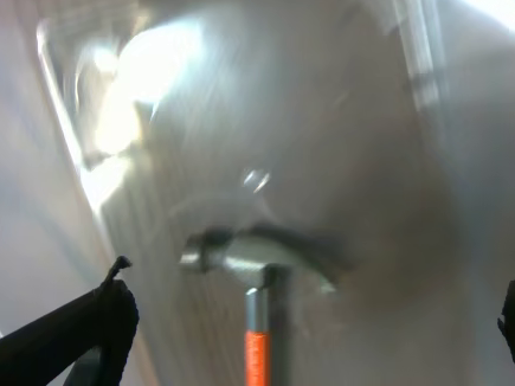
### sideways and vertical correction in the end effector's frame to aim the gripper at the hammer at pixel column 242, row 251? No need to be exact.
left by 0.03 m; down by 0.04 m

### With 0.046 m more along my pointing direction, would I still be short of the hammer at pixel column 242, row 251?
yes

